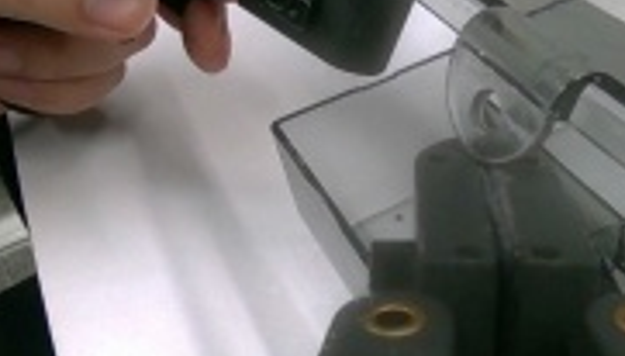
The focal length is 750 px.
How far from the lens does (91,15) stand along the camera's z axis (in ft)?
0.612

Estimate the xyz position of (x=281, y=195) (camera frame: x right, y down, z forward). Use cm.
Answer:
(-0.9, 0.5, 23.6)

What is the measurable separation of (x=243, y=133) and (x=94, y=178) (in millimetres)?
51

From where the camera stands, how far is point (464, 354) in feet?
0.255

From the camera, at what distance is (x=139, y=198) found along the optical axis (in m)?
0.251

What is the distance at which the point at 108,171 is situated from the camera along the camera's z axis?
266 millimetres

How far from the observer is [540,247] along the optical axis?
0.077 m

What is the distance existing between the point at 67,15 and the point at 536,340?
15.1cm

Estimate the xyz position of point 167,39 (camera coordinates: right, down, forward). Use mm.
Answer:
(-58, -57, 321)

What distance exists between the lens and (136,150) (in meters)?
0.270

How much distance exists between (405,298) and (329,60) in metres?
0.111

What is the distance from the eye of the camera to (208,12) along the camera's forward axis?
21.4cm

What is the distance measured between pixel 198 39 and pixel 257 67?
3.09 inches

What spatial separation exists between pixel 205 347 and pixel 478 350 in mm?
133

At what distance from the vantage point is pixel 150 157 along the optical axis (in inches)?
10.46

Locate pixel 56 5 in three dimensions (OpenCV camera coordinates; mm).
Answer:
(-60, -41, 188)

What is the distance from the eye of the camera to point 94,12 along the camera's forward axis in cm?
18.6

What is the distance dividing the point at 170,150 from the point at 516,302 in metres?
0.203
